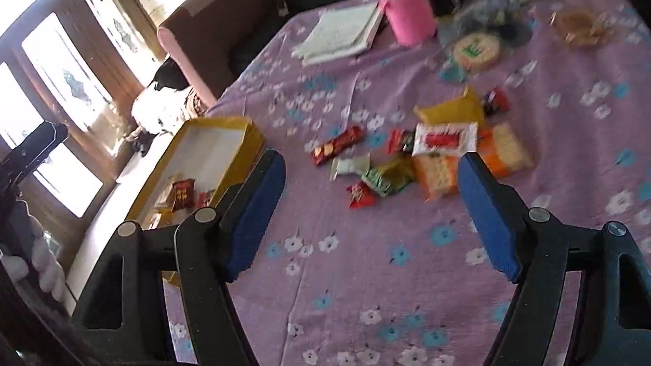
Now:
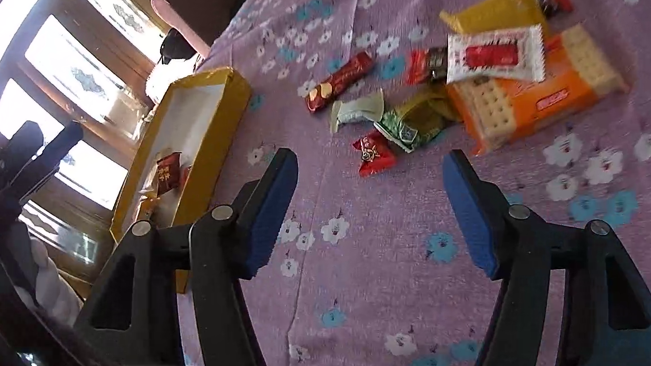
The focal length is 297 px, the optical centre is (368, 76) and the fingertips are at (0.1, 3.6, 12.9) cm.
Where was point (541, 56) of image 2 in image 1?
[475, 143]
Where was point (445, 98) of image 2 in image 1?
[410, 164]
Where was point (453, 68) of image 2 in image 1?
[417, 146]
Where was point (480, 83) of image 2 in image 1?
[434, 157]
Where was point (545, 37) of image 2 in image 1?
[480, 130]
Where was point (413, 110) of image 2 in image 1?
[389, 169]
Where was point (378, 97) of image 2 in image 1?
[366, 159]
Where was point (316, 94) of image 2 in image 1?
[320, 152]
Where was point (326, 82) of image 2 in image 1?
[328, 144]
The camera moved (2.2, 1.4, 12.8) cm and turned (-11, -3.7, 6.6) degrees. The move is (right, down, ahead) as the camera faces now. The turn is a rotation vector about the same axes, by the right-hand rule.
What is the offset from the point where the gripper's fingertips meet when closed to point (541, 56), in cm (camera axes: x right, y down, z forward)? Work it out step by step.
Match in image 1: (475, 143)
Lens distortion: too large to triangulate
Depth: about 18.7 cm
Right of the camera: about 12.4 cm
Down from the camera: about -1.5 cm
From the fingertips = (right, down, depth) - fingertips = (12.4, -1.5, 18.7) - (0.1, 3.6, 12.9) = (12.3, -5.1, 5.8) cm
Would closing now pinch that exact spot? no
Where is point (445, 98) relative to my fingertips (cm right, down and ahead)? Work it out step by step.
Match in image 1: (410, 164)
Lens distortion: too large to triangulate
Depth: about 22.6 cm
Right of the camera = (x - centre x) * depth / focal length = (445 - 368) * 22.6 / 297 = 5.9 cm
Down from the camera = (y - centre y) * depth / focal length = (98 - 76) * 22.6 / 297 = 1.7 cm
From the fingertips = (right, down, depth) - fingertips = (5.9, 1.7, 22.6) - (0.1, 3.6, 12.9) = (5.8, -1.9, 9.7) cm
Would closing now pinch that exact spot? no
